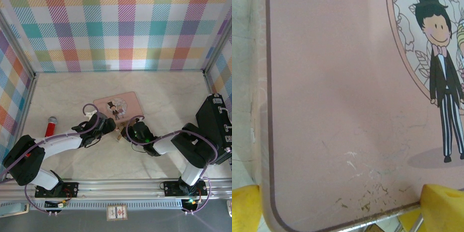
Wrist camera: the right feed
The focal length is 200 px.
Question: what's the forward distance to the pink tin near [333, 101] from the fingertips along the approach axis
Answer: 14 millimetres

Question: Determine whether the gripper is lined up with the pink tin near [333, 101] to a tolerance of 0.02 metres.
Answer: no

